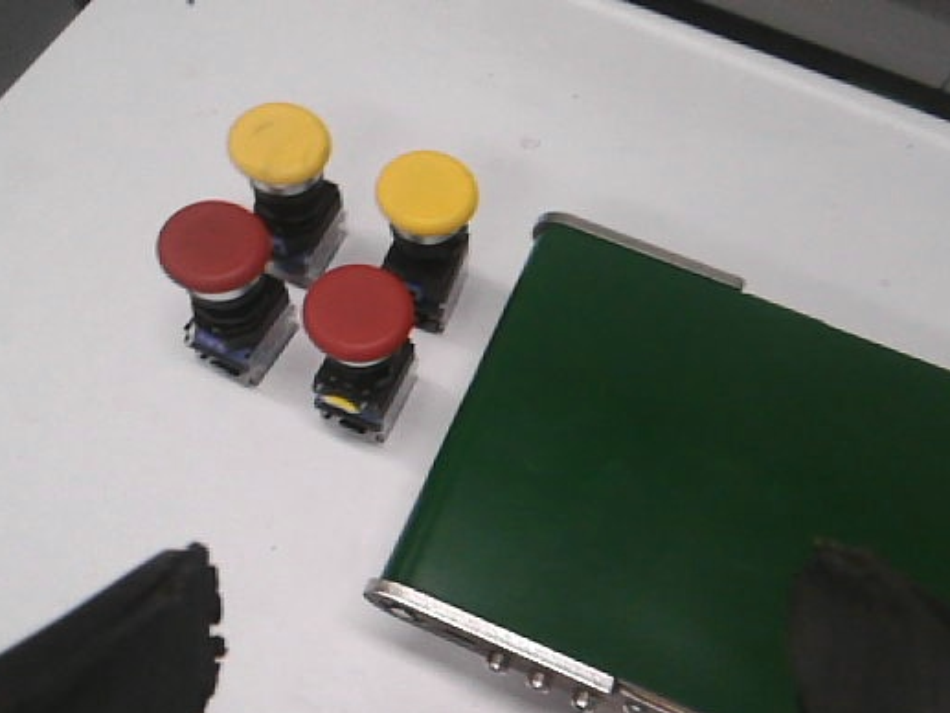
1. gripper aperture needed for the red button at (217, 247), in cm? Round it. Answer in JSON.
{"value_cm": 4}
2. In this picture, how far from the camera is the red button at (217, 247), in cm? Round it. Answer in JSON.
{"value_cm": 32}
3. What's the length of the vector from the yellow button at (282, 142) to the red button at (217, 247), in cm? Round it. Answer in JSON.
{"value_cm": 5}
